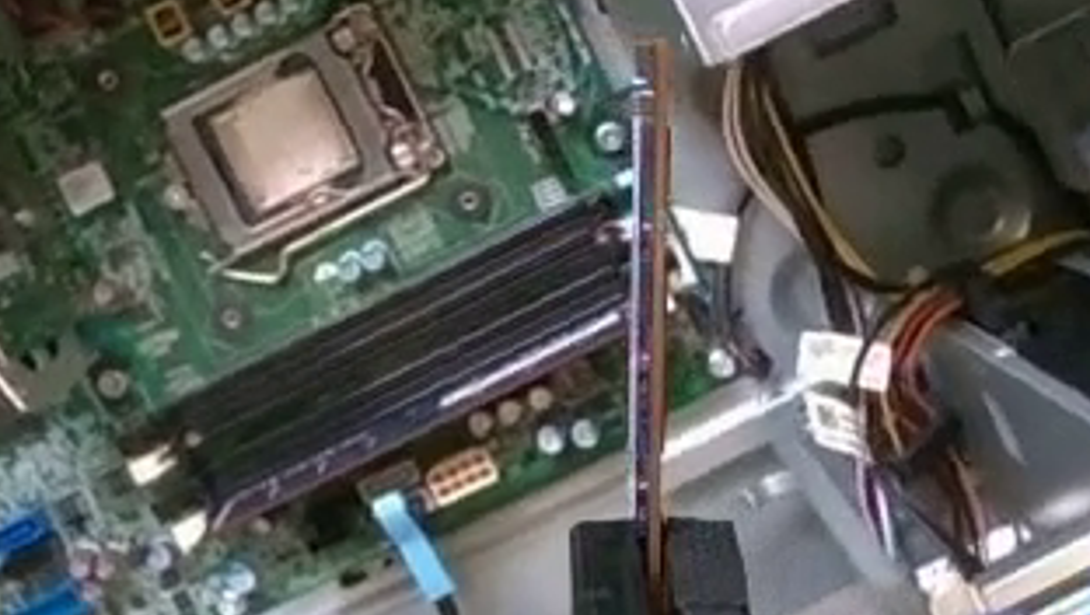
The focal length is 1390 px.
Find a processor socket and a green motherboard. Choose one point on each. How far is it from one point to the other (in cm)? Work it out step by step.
Processor socket: pixel (312, 131), depth ≈ 38.4 cm
Green motherboard: pixel (204, 61), depth ≈ 38.5 cm
Difference in the image plane ≈ 3.6 cm
Depth difference = 38.5 − 38.4 = 0.1 cm
Total distance = √(difference in the image plane² + depth difference²) = √(3.6² + 0.1²) = 3.6 cm
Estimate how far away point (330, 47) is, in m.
0.381
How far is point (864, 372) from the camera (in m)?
0.371
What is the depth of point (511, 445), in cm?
39.5
